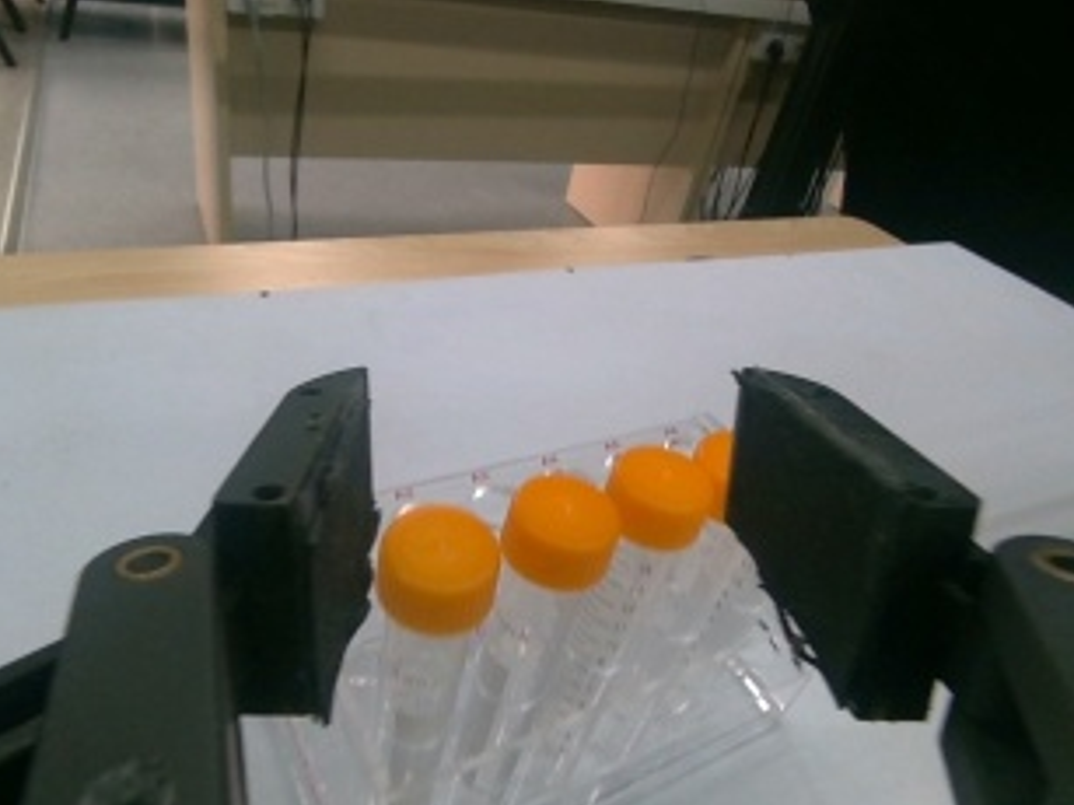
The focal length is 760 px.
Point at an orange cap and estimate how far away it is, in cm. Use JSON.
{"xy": [435, 547], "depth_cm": 12.8}
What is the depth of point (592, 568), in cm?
13.8
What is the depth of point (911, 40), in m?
1.317
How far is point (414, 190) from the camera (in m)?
2.357
